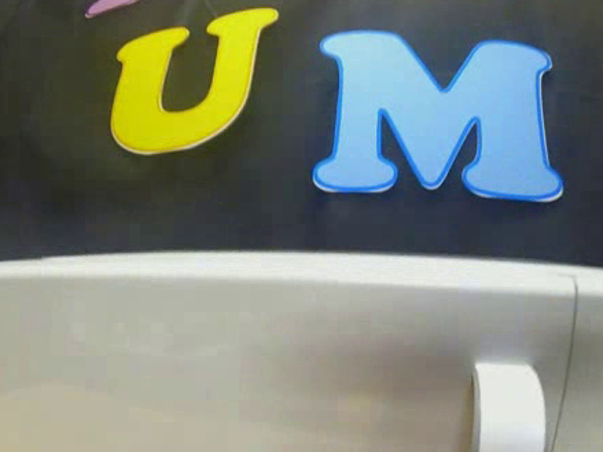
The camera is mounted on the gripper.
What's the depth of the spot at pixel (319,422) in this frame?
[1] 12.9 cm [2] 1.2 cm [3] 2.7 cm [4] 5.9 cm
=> [1]
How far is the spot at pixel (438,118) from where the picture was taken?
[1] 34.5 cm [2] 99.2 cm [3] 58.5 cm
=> [3]
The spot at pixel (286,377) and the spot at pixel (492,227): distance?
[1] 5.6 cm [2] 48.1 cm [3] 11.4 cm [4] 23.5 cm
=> [2]
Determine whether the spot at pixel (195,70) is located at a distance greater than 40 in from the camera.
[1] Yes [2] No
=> [2]
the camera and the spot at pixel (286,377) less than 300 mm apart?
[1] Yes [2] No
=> [1]
